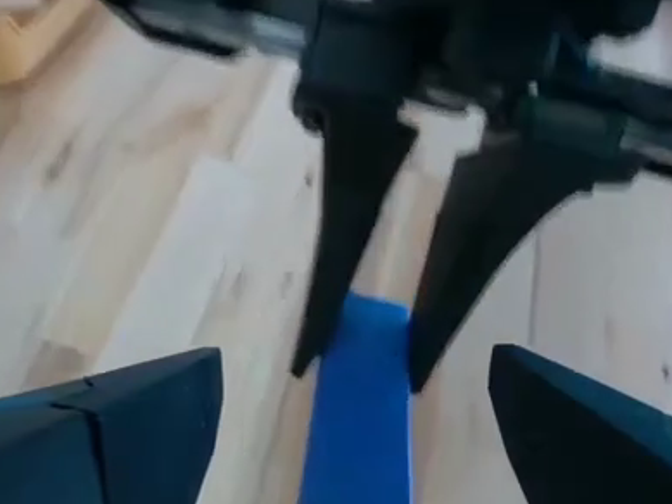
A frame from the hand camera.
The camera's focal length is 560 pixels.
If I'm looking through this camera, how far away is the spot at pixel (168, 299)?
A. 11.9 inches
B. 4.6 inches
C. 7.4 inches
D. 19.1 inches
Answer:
A. 11.9 inches
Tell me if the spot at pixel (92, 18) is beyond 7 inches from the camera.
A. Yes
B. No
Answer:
A. Yes
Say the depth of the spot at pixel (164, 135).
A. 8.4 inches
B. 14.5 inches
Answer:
B. 14.5 inches
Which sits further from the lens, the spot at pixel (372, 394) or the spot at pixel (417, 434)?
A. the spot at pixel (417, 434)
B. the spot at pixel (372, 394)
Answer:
A. the spot at pixel (417, 434)
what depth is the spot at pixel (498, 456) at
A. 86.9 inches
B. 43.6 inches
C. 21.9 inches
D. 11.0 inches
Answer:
D. 11.0 inches
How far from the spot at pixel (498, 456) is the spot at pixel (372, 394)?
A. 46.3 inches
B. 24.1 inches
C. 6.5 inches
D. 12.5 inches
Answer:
C. 6.5 inches
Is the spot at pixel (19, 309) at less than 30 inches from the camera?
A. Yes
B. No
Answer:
A. Yes
